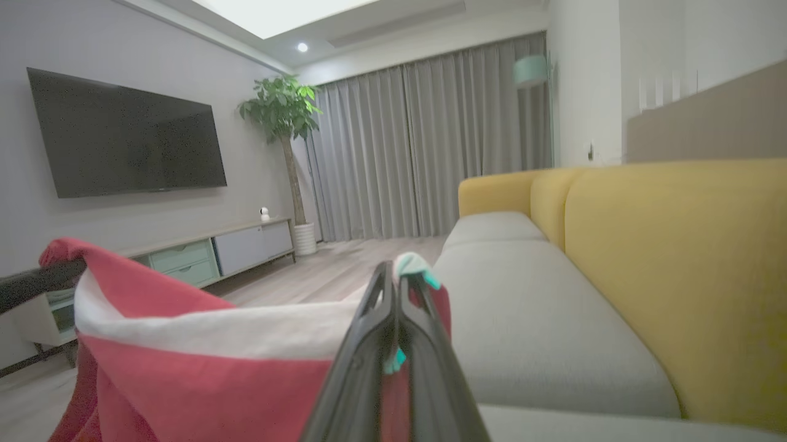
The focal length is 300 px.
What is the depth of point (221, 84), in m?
2.845
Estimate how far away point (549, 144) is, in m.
3.315
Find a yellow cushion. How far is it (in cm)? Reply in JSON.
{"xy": [676, 224], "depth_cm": 53.5}
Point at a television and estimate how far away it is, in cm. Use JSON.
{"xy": [130, 137], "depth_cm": 200.3}
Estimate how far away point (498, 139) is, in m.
3.450
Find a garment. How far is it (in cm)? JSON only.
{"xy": [203, 370], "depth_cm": 12.5}
